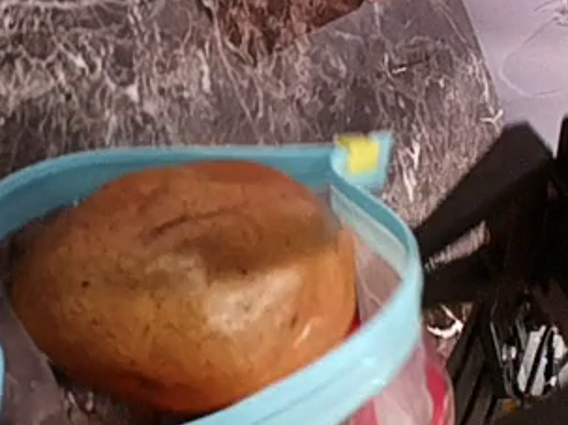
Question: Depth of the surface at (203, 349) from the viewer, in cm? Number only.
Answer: 11.7

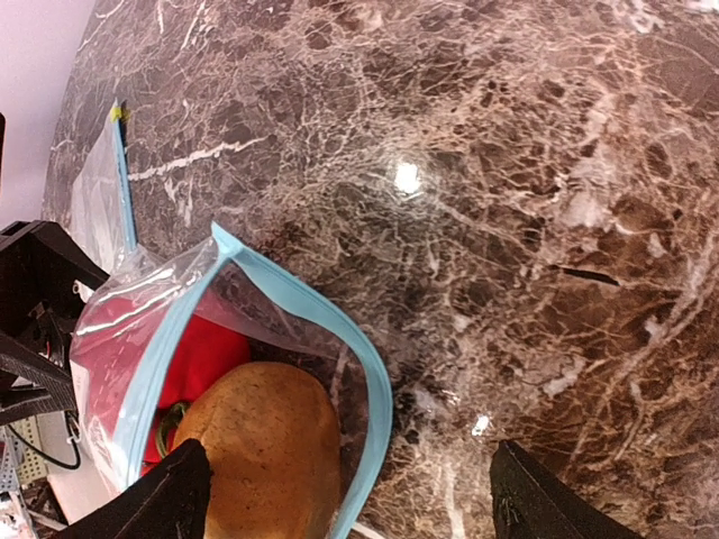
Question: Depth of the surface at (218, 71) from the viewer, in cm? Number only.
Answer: 19.3

